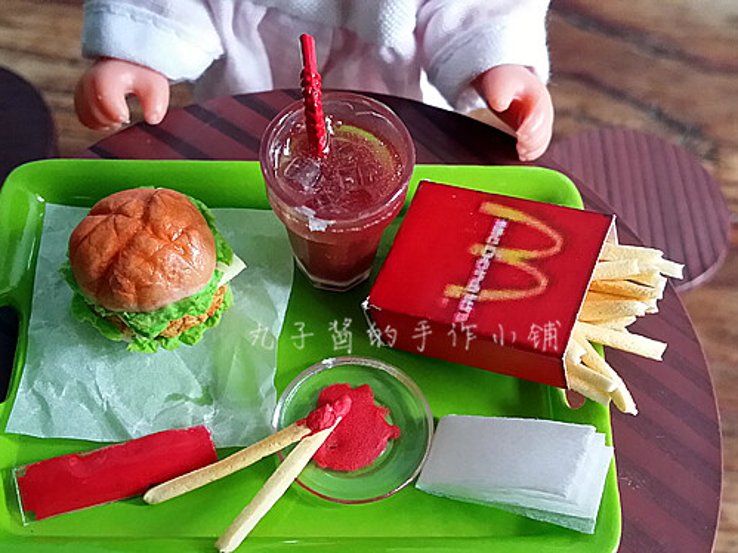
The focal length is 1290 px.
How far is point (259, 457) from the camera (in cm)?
12.7
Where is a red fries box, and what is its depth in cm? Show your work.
Location: (487, 281)
Edge pixels: (371, 290), (593, 269)
Span in pixels = sqrt((593 - 371)^2 + (290 - 269)^2) = 223 px
Actual span: about 2.2 cm
Depth = focal length * actual span / span in pixels = 1290 * 2.2 / 223 = 12.7 cm
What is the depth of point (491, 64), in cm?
14.5
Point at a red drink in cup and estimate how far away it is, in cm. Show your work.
Location: (337, 184)
Edge pixels: (329, 289), (345, 92)
Span in pixels = sqrt((345 - 329)^2 + (289 - 92)^2) = 198 px
Actual span: about 2.0 cm
Depth = focal length * actual span / span in pixels = 1290 * 2.0 / 198 = 13.0 cm
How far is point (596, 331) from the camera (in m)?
0.128
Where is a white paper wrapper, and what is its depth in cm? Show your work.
Location: (163, 377)
Edge pixels: (18, 389), (281, 318)
Span in pixels = sqrt((281 - 18)^2 + (389 - 318)^2) = 272 px
Actual span: about 2.8 cm
Depth = focal length * actual span / span in pixels = 1290 * 2.8 / 272 = 13.3 cm
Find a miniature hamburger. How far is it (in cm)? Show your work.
Location: (150, 269)
Edge pixels: (70, 237), (228, 300)
Span in pixels = sqrt((228 - 70)^2 + (300 - 237)^2) = 170 px
Actual span: about 1.7 cm
Depth = focal length * actual span / span in pixels = 1290 * 1.7 / 170 = 12.9 cm
